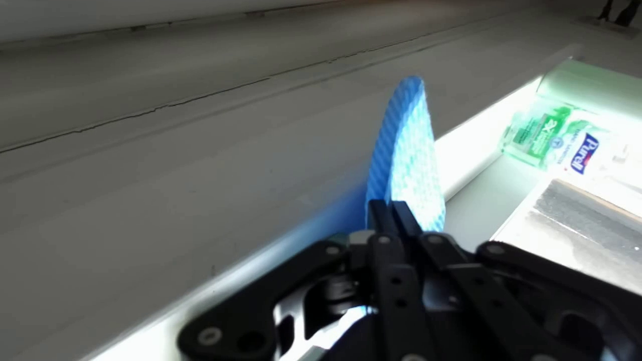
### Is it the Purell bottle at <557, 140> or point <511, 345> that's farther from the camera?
The Purell bottle at <557, 140>

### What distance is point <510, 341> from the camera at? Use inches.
2.9 in

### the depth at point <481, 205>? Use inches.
15.4 in

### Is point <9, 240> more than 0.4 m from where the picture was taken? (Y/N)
N

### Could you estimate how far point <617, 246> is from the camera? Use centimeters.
49.3 cm

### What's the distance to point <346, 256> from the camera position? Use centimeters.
11.8 cm

